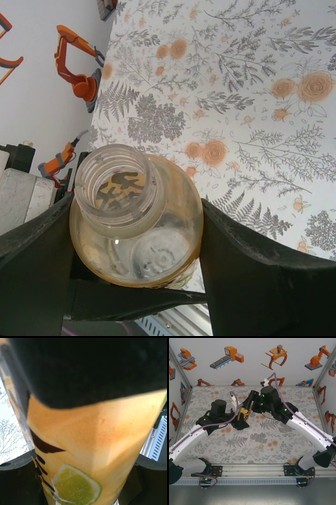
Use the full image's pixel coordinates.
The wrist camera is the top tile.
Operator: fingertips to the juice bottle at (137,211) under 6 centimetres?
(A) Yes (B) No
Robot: (A) Yes
